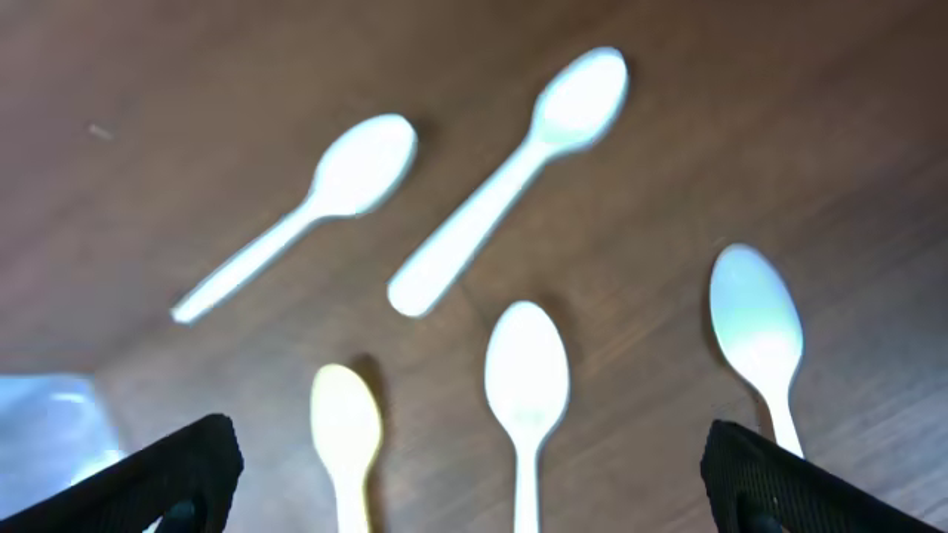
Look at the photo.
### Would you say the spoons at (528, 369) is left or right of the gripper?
right

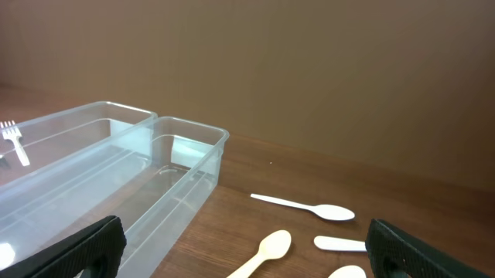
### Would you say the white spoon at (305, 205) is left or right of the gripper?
right

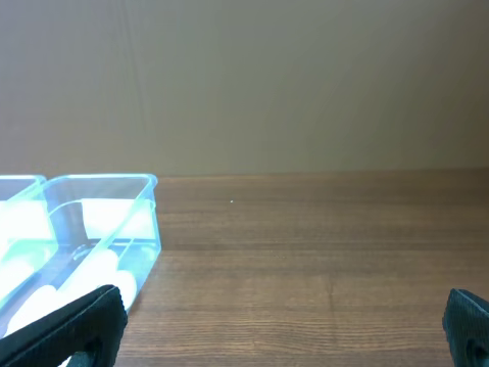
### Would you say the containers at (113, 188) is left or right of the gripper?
left

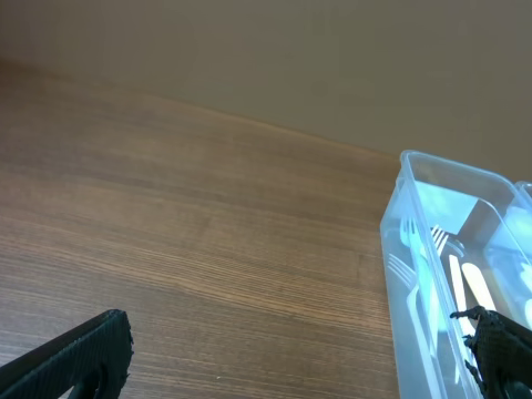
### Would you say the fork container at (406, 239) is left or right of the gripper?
right

